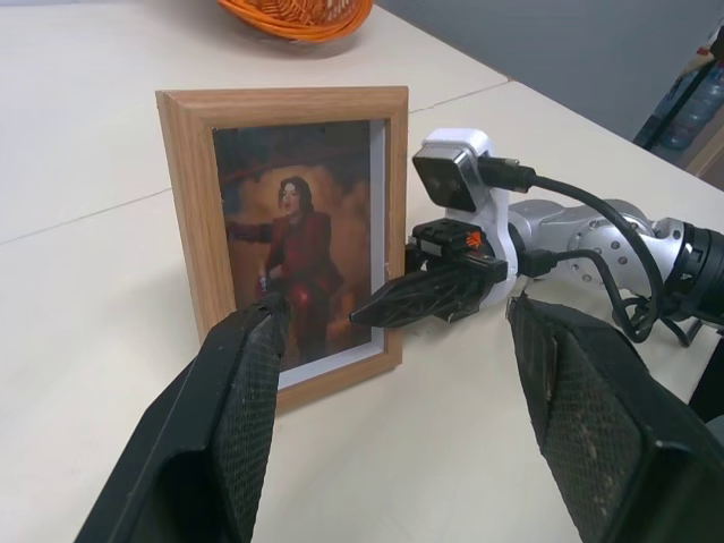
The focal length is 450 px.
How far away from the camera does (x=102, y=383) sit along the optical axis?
242 mm

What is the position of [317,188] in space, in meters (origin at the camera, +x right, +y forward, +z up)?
(-0.021, 0.218, 0.040)

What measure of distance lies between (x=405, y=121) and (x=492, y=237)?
0.300ft

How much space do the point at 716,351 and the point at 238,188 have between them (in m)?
0.389

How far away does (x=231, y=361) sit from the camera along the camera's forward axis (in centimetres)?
7.1

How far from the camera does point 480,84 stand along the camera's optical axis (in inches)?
24.96

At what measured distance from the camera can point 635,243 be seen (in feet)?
0.850

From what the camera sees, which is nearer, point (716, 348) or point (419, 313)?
point (419, 313)

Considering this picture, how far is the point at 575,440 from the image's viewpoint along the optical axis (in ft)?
0.239

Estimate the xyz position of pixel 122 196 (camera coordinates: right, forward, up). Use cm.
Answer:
(-18.3, 34.0, 5.7)

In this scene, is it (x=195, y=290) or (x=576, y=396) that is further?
(x=195, y=290)

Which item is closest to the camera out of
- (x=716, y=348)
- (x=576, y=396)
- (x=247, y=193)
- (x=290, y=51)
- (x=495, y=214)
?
(x=576, y=396)

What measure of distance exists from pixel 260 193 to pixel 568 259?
0.705ft

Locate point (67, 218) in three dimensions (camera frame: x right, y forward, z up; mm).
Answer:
(-210, 315, 38)

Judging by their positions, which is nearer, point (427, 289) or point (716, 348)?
point (427, 289)

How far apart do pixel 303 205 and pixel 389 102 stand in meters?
0.065

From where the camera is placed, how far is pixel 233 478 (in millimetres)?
65

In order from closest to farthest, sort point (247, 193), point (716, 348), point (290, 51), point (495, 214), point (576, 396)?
point (576, 396) < point (247, 193) < point (495, 214) < point (716, 348) < point (290, 51)

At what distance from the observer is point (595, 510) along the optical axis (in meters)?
0.067

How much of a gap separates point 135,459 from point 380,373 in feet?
0.747

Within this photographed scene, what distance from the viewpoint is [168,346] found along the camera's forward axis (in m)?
0.265

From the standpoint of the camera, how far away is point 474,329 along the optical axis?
0.319 metres

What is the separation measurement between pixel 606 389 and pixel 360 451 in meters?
0.201
